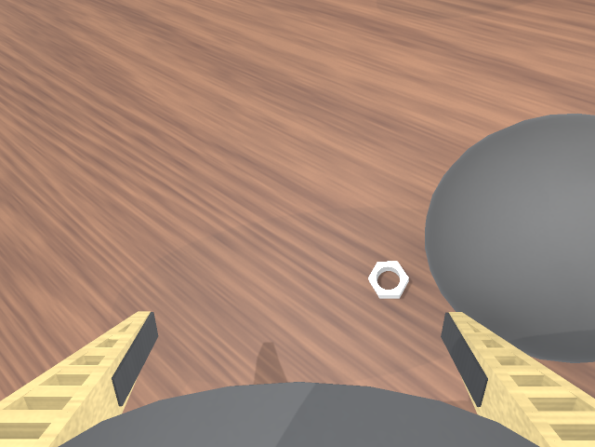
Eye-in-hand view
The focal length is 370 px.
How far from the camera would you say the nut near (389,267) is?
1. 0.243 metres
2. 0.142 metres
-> 2
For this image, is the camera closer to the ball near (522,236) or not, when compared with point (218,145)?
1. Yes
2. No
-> 1
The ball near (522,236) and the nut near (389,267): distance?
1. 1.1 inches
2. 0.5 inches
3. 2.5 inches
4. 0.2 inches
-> 3
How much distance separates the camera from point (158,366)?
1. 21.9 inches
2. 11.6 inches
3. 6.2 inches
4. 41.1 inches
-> 3
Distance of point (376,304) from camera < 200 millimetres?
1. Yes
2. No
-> 1
